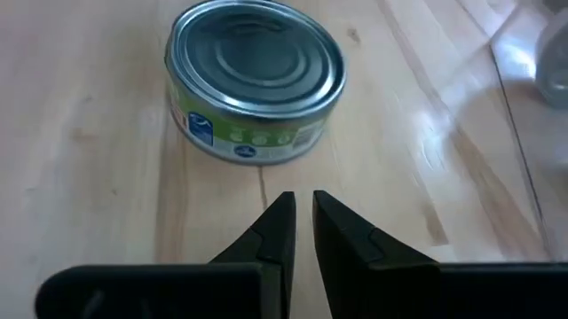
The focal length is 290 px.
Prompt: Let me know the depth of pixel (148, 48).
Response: Around 0.163 metres

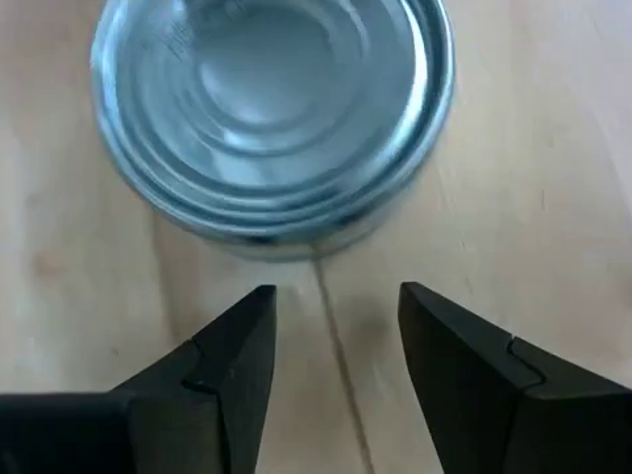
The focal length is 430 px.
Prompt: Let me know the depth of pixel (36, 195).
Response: Around 0.131 metres

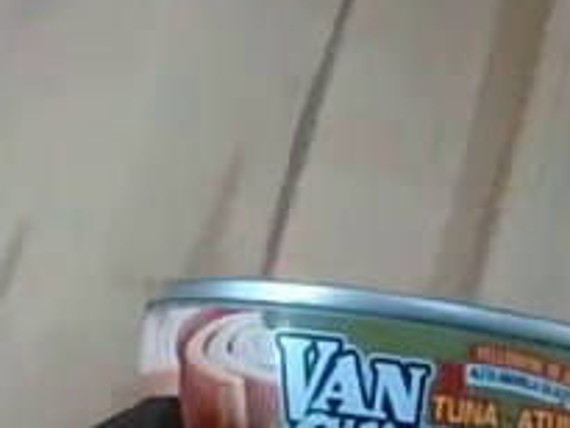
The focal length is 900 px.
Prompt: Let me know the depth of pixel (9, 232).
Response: Around 0.196 metres

